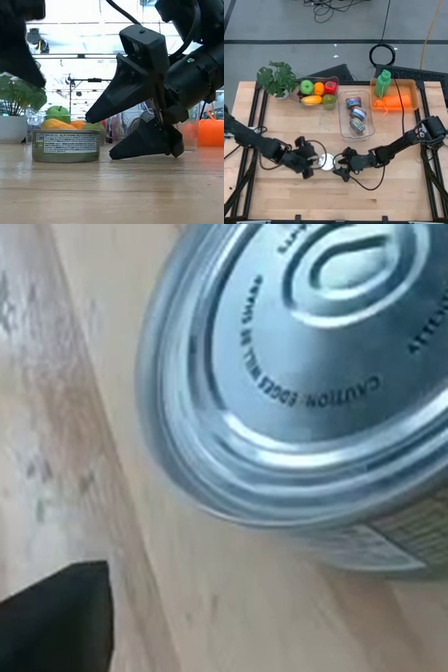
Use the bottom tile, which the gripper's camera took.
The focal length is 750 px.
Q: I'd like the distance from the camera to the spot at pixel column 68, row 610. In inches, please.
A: It's 3.5 in away.
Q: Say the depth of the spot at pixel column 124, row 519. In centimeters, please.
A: Around 21.4 cm.
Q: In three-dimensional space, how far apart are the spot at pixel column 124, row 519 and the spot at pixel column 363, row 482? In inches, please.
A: Approximately 4.5 in.
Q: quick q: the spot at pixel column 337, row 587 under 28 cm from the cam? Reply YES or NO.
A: YES.
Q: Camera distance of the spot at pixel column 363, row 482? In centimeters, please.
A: 11.2 cm.
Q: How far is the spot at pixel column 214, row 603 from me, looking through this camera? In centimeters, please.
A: I'd say 18.0 cm.
